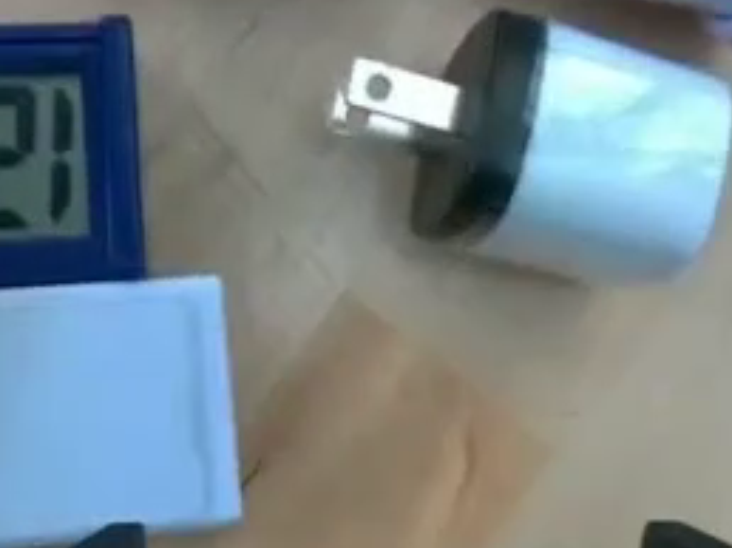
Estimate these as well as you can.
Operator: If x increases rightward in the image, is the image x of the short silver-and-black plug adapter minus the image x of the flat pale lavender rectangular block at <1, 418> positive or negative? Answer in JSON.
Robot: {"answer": "positive"}
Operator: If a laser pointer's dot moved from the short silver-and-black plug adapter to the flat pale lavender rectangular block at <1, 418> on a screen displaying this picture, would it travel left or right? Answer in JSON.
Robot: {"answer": "left"}
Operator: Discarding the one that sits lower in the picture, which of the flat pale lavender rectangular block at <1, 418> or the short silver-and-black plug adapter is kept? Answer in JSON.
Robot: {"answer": "the short silver-and-black plug adapter"}
